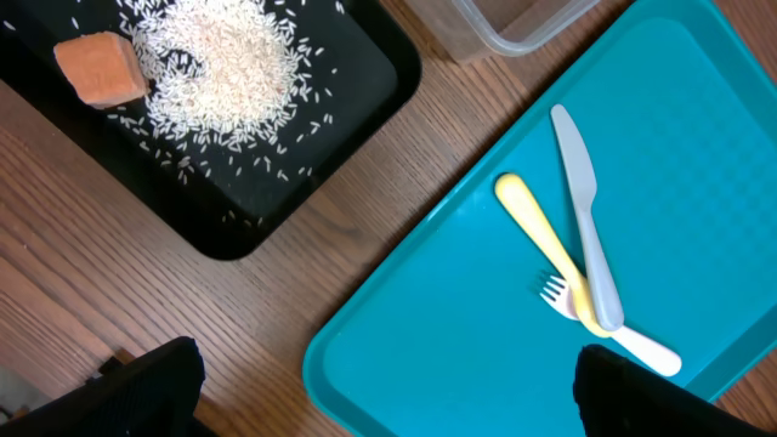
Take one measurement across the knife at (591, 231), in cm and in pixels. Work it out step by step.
Physical size ≈ 18.1 cm
Opposite edges: (564, 106), (614, 330)
Size in the image = √((614 − 564)² + (330 − 106)²) = 230 px
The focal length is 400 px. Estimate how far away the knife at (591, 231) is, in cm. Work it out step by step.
Depth = focal length × physical size ÷ size in the image = 400 × 18.1 ÷ 230 = 31.5 cm
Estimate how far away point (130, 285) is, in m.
0.288
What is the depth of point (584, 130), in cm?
29.5
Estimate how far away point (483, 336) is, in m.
0.322
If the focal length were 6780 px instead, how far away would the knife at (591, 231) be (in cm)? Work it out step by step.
Depth = focal length × physical size ÷ size in the image = 6780 × 18.1 ÷ 230 = 533.6 cm
